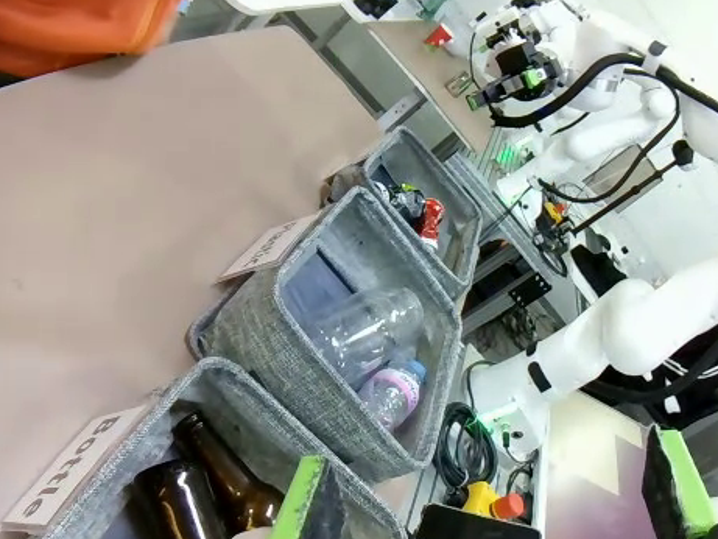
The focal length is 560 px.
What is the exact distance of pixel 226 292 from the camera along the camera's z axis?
0.553 metres

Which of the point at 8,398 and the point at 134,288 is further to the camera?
the point at 134,288

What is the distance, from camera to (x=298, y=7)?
118.0cm

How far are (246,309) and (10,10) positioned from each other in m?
0.387

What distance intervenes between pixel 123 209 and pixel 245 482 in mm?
280

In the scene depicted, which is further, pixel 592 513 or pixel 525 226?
pixel 525 226

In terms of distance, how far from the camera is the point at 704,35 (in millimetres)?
2390

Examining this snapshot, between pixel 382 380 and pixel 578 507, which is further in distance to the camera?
pixel 578 507

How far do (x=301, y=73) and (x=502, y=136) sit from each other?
169.4 centimetres

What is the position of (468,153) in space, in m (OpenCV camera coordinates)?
(0.394, -0.427, 2.010)

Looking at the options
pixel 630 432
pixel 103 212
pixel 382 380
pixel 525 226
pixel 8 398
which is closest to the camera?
pixel 8 398

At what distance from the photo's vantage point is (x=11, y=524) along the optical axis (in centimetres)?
27.3

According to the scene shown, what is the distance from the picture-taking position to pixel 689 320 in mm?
762

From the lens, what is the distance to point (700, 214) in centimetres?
290.2

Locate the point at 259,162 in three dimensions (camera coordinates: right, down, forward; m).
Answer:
(-0.130, -0.139, 0.719)

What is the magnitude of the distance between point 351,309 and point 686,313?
517 mm

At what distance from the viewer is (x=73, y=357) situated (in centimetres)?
39.3

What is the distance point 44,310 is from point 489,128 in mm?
1991

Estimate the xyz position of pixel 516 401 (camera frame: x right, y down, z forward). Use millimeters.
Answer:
(279, 232, 957)

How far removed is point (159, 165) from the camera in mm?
580

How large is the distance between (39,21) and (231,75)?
1.148ft

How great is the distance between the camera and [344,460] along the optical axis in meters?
0.473

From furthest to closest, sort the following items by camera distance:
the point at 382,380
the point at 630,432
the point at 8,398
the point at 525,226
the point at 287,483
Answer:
1. the point at 525,226
2. the point at 630,432
3. the point at 382,380
4. the point at 287,483
5. the point at 8,398
